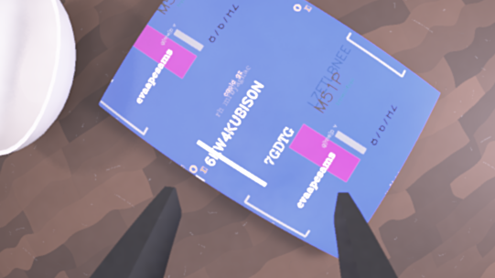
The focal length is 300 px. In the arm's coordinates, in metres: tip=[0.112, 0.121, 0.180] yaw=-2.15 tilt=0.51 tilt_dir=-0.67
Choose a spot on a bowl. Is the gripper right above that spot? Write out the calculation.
Bowl: at (14, 66)
Where the gripper would land: (260, 171)
Error right in the picture ≈ -0.253 m
Error up in the picture ≈ 0.083 m
Picture right, in the arm's axes = (cos(yaw), sin(yaw)) = (cos(-2.15), sin(-2.15)) = (-0.547, -0.837)
Picture up, in the arm's axes = (-sin(yaw), cos(yaw)) = (0.837, -0.547)
Move = error right × picture right + error up × picture up = -0.253 × (-0.547, -0.837) + 0.083 × (0.837, -0.547) = (0.208, 0.166) m
New position = tip + move = (0.112, 0.121) + (0.208, 0.166) = (0.320, 0.287) m
Distance to move = √(0.208² + 0.166²) = 0.266 m
Lined up (within 0.02 m)? 0.266 ≥ 0.02, so no
